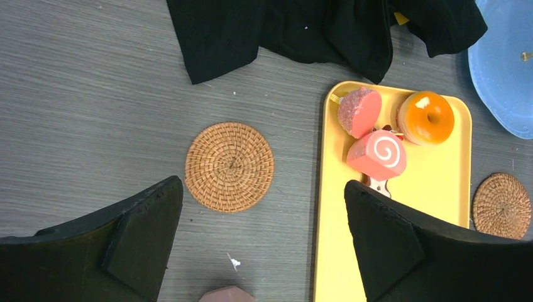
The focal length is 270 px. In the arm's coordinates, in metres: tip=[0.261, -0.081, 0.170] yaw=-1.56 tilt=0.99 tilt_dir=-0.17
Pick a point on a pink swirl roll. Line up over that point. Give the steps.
Pink swirl roll: pixel (376, 157)
Where the gripper would land: (227, 181)
Error right in the picture: about 0.156 m
Error up in the picture: about 0.025 m
Picture right, in the arm's axes = (cos(yaw), sin(yaw)) = (cos(-1.56), sin(-1.56)) = (0.011, -1.000)
Picture up, in the arm's axes = (-sin(yaw), cos(yaw)) = (1.000, 0.011)
Move = error right * picture right + error up * picture up = 0.156 * (0.011, -1.000) + 0.025 * (1.000, 0.011) = (0.027, -0.156) m
New position = tip + move = (0.261, -0.081) + (0.027, -0.156) = (0.288, -0.237) m
Length of the move = sqrt(0.027^2 + (-0.156)^2) = 0.158 m
Already lined up (within 0.02 m)? 0.158 >= 0.02, so no
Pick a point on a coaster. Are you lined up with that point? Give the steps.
Coaster: pixel (230, 158)
Where the gripper would land: (227, 181)
Error right in the picture: about 0.003 m
Error up in the picture: about 0.025 m
Picture right, in the arm's axes = (cos(yaw), sin(yaw)) = (cos(-1.56), sin(-1.56)) = (0.011, -1.000)
Picture up, in the arm's axes = (-sin(yaw), cos(yaw)) = (1.000, 0.011)
Move = error right * picture right + error up * picture up = 0.003 * (0.011, -1.000) + 0.025 * (1.000, 0.011) = (0.025, -0.003) m
New position = tip + move = (0.261, -0.081) + (0.025, -0.003) = (0.286, -0.084) m
Length of the move = sqrt(0.025^2 + (-0.003)^2) = 0.025 m
Lined up (within 0.02 m)? 0.025 >= 0.02, so no
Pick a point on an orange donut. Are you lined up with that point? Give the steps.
Orange donut: pixel (426, 119)
Where the gripper would land: (227, 181)
Error right in the picture: about 0.233 m
Error up in the picture: about 0.072 m
Picture right, in the arm's axes = (cos(yaw), sin(yaw)) = (cos(-1.56), sin(-1.56)) = (0.011, -1.000)
Picture up, in the arm's axes = (-sin(yaw), cos(yaw)) = (1.000, 0.011)
Move = error right * picture right + error up * picture up = 0.233 * (0.011, -1.000) + 0.072 * (1.000, 0.011) = (0.075, -0.232) m
New position = tip + move = (0.261, -0.081) + (0.075, -0.232) = (0.336, -0.313) m
Length of the move = sqrt(0.075^2 + (-0.232)^2) = 0.244 m
Lined up (within 0.02 m)? 0.244 >= 0.02, so no
